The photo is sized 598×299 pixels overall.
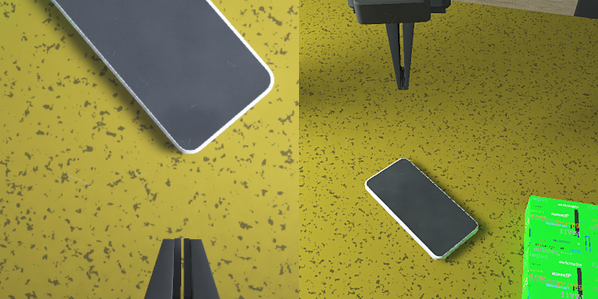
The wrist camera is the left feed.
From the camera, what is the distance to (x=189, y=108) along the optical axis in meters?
0.233

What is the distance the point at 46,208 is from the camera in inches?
10.08

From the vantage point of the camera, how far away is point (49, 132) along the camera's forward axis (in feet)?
0.829

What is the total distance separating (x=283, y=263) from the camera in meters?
0.241

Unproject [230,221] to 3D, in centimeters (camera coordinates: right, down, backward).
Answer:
(5.0, 4.4, -24.3)

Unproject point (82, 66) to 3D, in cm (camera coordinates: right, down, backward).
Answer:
(-4.2, -5.2, -24.7)

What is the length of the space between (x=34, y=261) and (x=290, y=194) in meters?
0.166

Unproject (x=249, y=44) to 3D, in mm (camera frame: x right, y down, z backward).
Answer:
(61, -64, -235)

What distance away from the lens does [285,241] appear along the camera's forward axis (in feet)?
0.788

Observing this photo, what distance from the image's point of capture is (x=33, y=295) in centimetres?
26.1

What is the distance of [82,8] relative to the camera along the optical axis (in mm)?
237

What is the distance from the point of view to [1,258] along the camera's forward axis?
26.2 centimetres

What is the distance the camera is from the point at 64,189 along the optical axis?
25.4 cm
